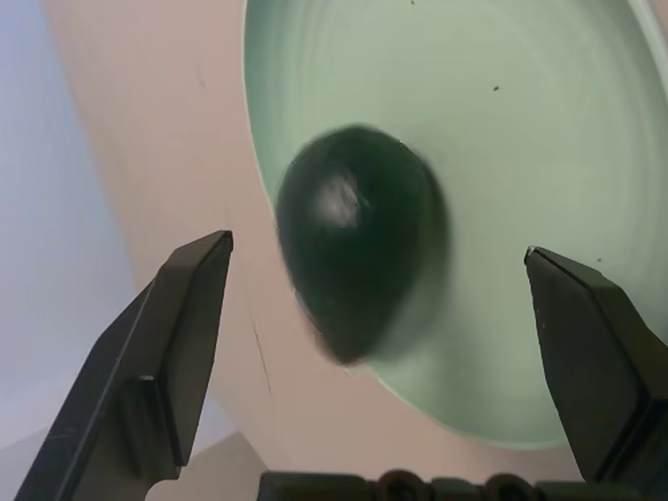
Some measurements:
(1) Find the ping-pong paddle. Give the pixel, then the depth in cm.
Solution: This photo doesn't show any ping-pong paddle.
(2) Is it the case that the mint green plate @ 538,108 is closer to the camera than the spot at pixel 442,492? Yes or no?
Solution: No.
(3) The spot at pixel 514,76 is how far from the camera (cm)?
Solution: 14.5 cm.
(4) Which is the more faraway one, the spot at pixel 446,463 or the spot at pixel 466,19?
Solution: The spot at pixel 446,463.
